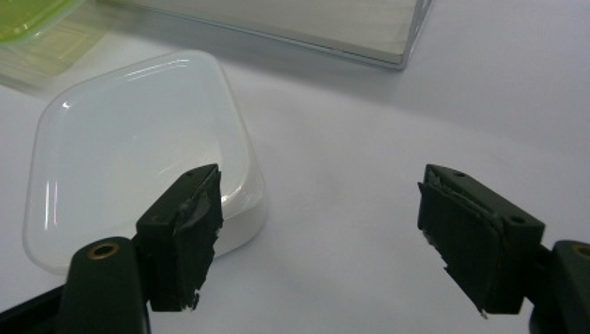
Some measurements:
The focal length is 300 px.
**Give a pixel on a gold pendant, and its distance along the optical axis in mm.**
Not in this picture

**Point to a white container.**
(132,145)

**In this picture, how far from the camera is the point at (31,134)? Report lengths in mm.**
261

